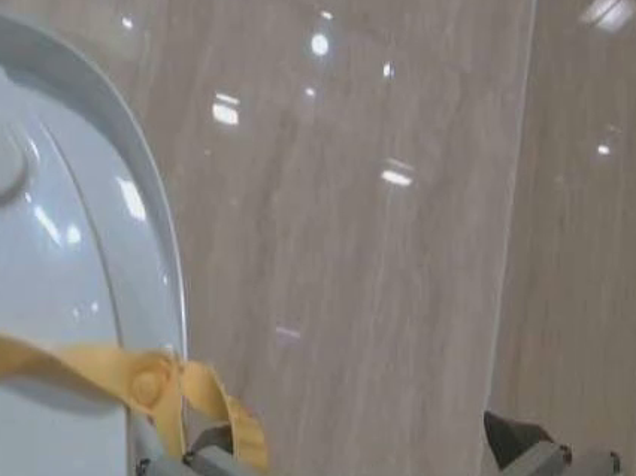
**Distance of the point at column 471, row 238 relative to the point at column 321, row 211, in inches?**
7.5 in.

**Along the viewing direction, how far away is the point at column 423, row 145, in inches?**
24.5 in.

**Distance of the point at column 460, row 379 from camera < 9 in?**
No.

